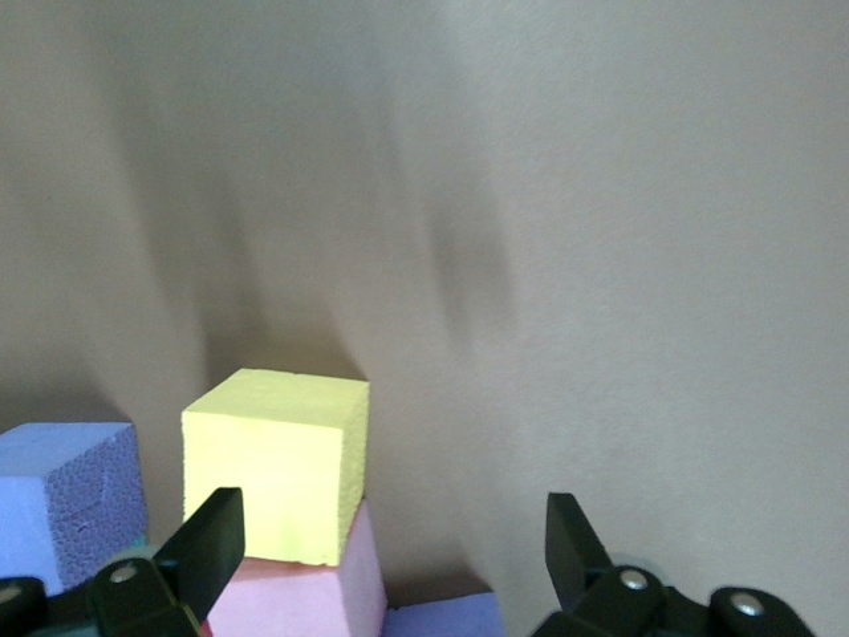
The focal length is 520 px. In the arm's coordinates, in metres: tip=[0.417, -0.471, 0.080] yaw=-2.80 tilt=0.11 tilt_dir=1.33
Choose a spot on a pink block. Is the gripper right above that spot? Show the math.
Pink block: at (272, 597)
Where the gripper would land: (418, 419)
Offset right in the image ≈ -0.056 m
Offset up in the image ≈ -0.054 m
Image right, in the arm's axes = (cos(yaw), sin(yaw)) = (cos(-2.80), sin(-2.80)) = (-0.942, -0.335)
Image up, in the arm's axes = (-sin(yaw), cos(yaw)) = (0.335, -0.942)
Move = offset right × image right + offset up × image up = -0.056 × (-0.942, -0.335) + (-0.054) × (0.335, -0.942) = (0.035, 0.070) m
Target = tip + move = (0.417, -0.471) + (0.035, 0.070) = (0.452, -0.401) m
Distance to move = √(0.035² + 0.070²) = 0.078 m
Lined up (within 0.02 m)? 0.078 ≥ 0.02, so no
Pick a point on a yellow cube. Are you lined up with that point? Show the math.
Yellow cube: at (275, 434)
Where the gripper would land: (418, 419)
Offset right in the image ≈ -0.049 m
Offset up in the image ≈ 0.016 m (measured parallel to the ground, though from here the point appears below the landing spot)
Image right, in the arm's axes = (cos(yaw), sin(yaw)) = (cos(-2.80), sin(-2.80)) = (-0.942, -0.335)
Image up, in the arm's axes = (-sin(yaw), cos(yaw)) = (0.335, -0.942)
Move = offset right × image right + offset up × image up = -0.049 × (-0.942, -0.335) + 0.016 × (0.335, -0.942) = (0.052, 0.001) m
Target = tip + move = (0.417, -0.471) + (0.052, 0.001) = (0.469, -0.470) m
Distance to move = √(0.052² + 0.001²) = 0.052 m
Lined up (within 0.02 m)? 0.052 ≥ 0.02, so no
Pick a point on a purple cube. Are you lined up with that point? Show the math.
Purple cube: at (72, 496)
Where the gripper would land: (418, 419)
Offset right in the image ≈ -0.148 m
Offset up in the image ≈ -0.019 m
Image right, in the arm's axes = (cos(yaw), sin(yaw)) = (cos(-2.80), sin(-2.80)) = (-0.942, -0.335)
Image up, in the arm's axes = (-sin(yaw), cos(yaw)) = (0.335, -0.942)
Move = offset right × image right + offset up × image up = -0.148 × (-0.942, -0.335) + (-0.019) × (0.335, -0.942) = (0.133, 0.067) m
Target = tip + move = (0.417, -0.471) + (0.133, 0.067) = (0.550, -0.404) m
Distance to move = √(0.133² + 0.067²) = 0.149 m
Lined up (within 0.02 m)? 0.149 ≥ 0.02, so no
